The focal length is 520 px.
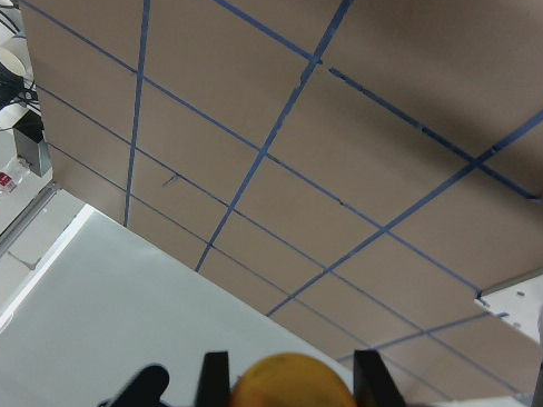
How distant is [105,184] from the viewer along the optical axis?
1284mm

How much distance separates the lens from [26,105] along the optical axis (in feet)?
4.281

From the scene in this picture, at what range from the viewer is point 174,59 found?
772 millimetres

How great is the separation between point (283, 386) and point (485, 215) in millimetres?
652

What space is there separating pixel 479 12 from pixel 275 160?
0.421 m

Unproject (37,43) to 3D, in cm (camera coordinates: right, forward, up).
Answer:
(-42.3, 91.6, 28.8)

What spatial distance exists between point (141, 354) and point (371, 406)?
225.4 centimetres

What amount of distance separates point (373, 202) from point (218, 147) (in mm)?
285

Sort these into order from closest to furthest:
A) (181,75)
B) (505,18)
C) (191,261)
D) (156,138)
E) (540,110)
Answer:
(505,18) < (540,110) < (181,75) < (156,138) < (191,261)

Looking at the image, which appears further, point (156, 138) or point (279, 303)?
point (279, 303)

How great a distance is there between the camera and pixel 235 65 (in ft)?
2.365

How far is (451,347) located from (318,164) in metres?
0.551

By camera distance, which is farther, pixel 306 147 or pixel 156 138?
pixel 156 138

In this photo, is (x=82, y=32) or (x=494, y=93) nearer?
(x=494, y=93)

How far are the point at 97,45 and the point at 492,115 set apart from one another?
0.608 meters

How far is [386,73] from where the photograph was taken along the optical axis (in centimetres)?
61.2

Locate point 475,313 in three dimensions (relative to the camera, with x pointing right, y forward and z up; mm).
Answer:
(366, 945, -197)

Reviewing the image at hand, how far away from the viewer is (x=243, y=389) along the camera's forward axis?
0.478 feet

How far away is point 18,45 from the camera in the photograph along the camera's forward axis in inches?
40.25

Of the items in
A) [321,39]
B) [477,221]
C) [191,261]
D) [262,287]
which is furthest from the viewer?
[191,261]

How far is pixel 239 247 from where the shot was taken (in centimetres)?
120.7

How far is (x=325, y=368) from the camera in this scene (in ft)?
0.503

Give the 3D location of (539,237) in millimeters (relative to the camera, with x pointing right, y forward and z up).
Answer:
(361, 712, -46)
